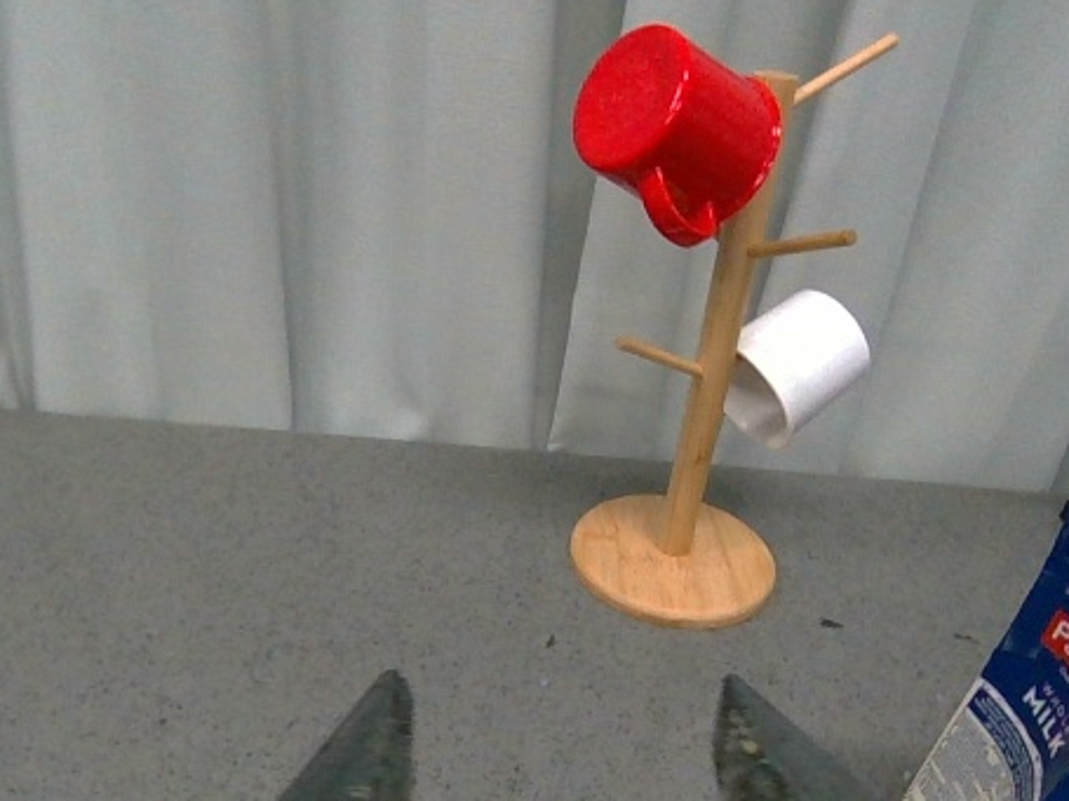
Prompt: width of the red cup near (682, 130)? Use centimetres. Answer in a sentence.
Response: The real width of the red cup near (682, 130) is roughly 6.5 cm.

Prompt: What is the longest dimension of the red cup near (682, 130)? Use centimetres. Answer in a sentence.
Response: The overall length of the red cup near (682, 130) works out to 9.3 cm.

